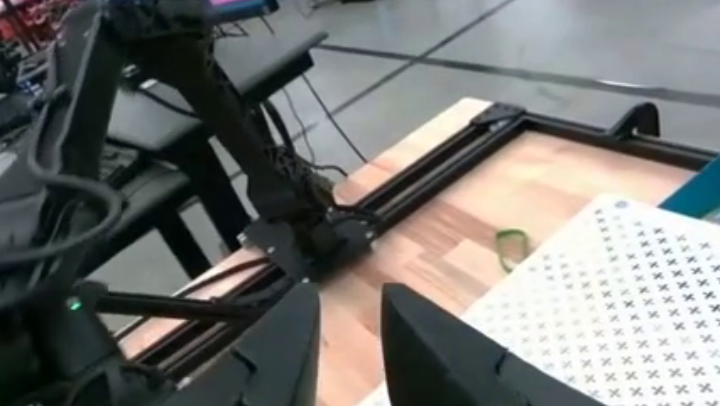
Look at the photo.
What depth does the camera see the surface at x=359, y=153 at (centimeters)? 293.5 cm.
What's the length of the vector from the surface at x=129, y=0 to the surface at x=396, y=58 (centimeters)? 353.6 cm.
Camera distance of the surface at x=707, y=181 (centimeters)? 59.0 cm.
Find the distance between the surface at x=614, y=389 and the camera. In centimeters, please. 34.6 cm.
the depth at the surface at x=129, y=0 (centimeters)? 41.7 cm.
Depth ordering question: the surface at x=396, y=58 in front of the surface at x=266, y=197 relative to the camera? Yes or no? No.
